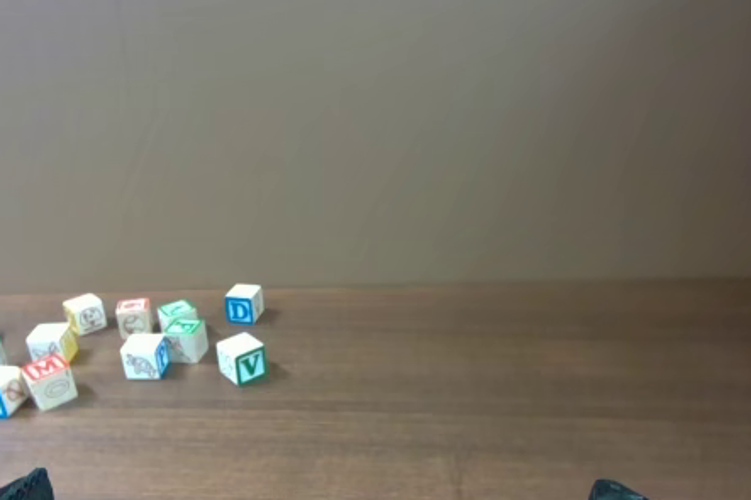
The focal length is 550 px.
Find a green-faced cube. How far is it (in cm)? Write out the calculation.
Pixel: (243, 356)
Edges: (236, 336), (248, 382)
Apparent size = √((248 − 236)² + (382 − 336)²) = 48 px
True size ≈ 4.0 cm
Depth = focal length × true size ÷ apparent size = 550 × 4.0 ÷ 48 = 45.8 cm
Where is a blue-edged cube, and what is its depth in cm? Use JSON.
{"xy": [246, 294], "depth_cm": 54.9}
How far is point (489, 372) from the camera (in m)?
0.459
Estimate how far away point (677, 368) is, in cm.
44.8
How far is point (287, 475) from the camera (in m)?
0.361
